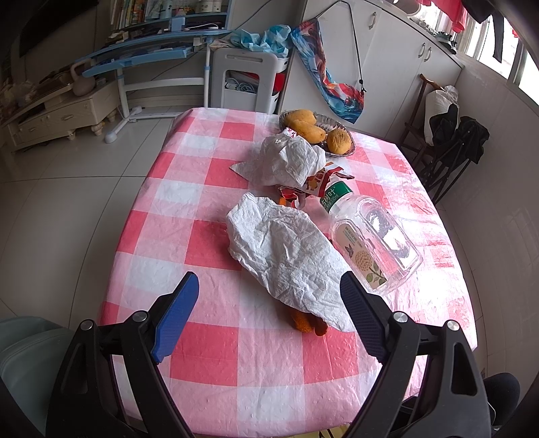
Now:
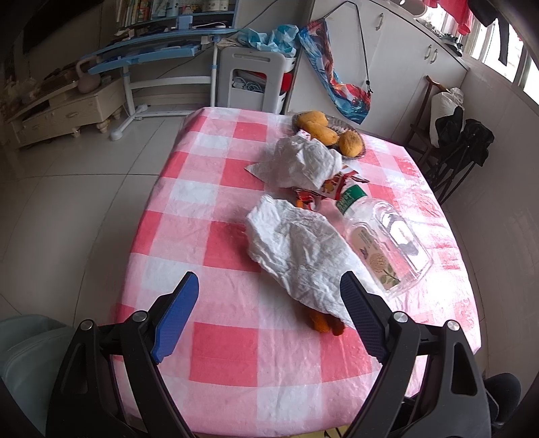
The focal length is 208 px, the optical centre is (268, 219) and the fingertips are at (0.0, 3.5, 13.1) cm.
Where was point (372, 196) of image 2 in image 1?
[359, 193]
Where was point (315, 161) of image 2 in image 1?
[298, 158]
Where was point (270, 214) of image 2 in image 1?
[251, 212]
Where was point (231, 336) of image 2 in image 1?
[212, 334]
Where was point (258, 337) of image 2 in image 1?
[238, 335]
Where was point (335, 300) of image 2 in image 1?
[316, 299]
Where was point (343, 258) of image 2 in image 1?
[324, 256]
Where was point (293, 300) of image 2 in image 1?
[273, 298]
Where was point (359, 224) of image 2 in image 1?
[343, 221]
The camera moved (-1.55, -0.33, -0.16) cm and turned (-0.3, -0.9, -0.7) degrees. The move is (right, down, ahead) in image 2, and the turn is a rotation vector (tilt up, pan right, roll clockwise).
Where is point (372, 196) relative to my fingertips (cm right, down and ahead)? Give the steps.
Match in image 1: (359, 193)
Lens distortion: small
Without the rotation = (359, 193) rotated by (0.3, 0.9, 0.7) degrees = (363, 193)
Disparity in x = 363 − 372 = -9 px, too small to triangulate
Estimated depth ≈ 29.7 cm
Right of the camera ≈ 16.4 cm
Down from the camera ≈ -3.5 cm
Offset = (right, down, depth) − fingertips = (16.4, -3.5, 29.7) − (0.0, 3.5, 13.1) = (16.4, -7.0, 16.6) cm
Is that point where the fingertips would close? no
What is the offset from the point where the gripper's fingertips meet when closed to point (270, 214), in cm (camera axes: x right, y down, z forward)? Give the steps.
Match in image 1: (251, 212)
Lens distortion: small
Without the rotation = (251, 212) rotated by (0.3, 0.9, 0.7) degrees = (254, 211)
Disparity in x = 254 − 270 = -16 px
Pixels from centre = 254 − 268 = -14 px
Depth = (focal length × move right − pixels from centre × move ahead) ÷ disparity = (208 × (-1.55) − (-14) × (-0.16)) ÷ (-16) = (-322.4 − 2.24) ÷ (-16) = -324.64 ÷ (-16) = 20.3 cm
Right of the camera = (x − centre x) × depth ÷ focal length = (270 − 268) × 20.3 ÷ 208 = 0.2 cm
Down from the camera = (y − centre y) × depth ÷ focal length = (214 − 219) × 20.3 ÷ 208 = -0.5 cm
Offset = (right, down, depth) − fingertips = (0.2, -0.5, 20.3) − (0.0, 3.5, 13.1) = (0.2, -4.0, 7.2) cm
Is that point where the fingertips would close? no
